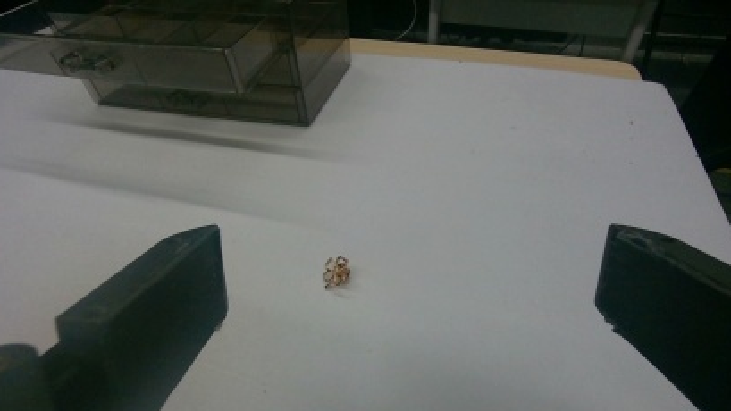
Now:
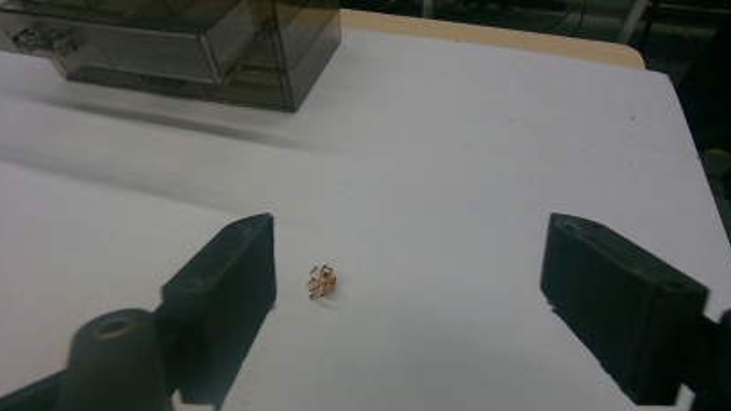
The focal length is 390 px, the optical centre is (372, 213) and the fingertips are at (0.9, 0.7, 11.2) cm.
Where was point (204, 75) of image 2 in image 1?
[228, 87]
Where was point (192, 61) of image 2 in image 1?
[217, 75]
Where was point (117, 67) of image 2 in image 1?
[149, 83]
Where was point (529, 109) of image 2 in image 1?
[532, 118]
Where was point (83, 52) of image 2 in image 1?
[119, 71]
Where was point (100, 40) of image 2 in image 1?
[136, 59]
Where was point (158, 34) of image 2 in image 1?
[187, 49]
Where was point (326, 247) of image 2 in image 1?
[340, 242]
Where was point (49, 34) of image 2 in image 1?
[91, 56]
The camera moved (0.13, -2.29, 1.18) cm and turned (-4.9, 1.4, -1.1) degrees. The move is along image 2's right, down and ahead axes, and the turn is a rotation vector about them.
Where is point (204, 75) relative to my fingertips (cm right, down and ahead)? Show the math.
Match in image 1: (228, 87)
Lens distortion: small
Corrected for the turn = (228, 87) rotated by (4.9, -1.4, 1.1) degrees = (215, 45)
Disparity in y = 45 - 75 = -30 px
Pixels from centre = 45 - 213 = -168 px
Depth = (focal length * move down - pixels from centre * move ahead) / disparity = (390 * (-2.29) - (-168) * 1.18) / (-30) = (-893.1 - (-198.24)) / (-30) = -694.86 / (-30) = 23.2 cm
Right of the camera = (x - centre x) * depth / focal length = (204 - 372) * 23.2 / 390 = -10.0 cm
Down from the camera = (y - centre y) * depth / focal length = (75 - 213) * 23.2 / 390 = -8.2 cm
From the fingertips = (right, down, depth) - fingertips = (-10.0, -8.2, 23.2) - (0.9, 0.7, 11.2) = (-10.9, -8.9, 12.0) cm
If I closed now, would that point be between the fingertips? no
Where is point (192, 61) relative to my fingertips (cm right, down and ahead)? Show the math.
Match in image 1: (217, 75)
Lens distortion: small
Corrected for the turn = (217, 75) rotated by (4.9, -1.4, 1.1) degrees = (203, 31)
Disparity in y = 31 - 61 = -30 px
Pixels from centre = 31 - 213 = -182 px
Depth = (focal length * move down - pixels from centre * move ahead) / disparity = (390 * (-2.29) - (-182) * 1.18) / (-30) = (-893.1 - (-214.76)) / (-30) = -678.34 / (-30) = 22.6 cm
Right of the camera ≈ -10.6 cm
Down from the camera ≈ -8.9 cm
From the fingertips = (right, down, depth) - fingertips = (-10.6, -8.9, 22.6) - (0.9, 0.7, 11.2) = (-11.5, -9.6, 11.4) cm
If I closed now, would that point be between the fingertips? no
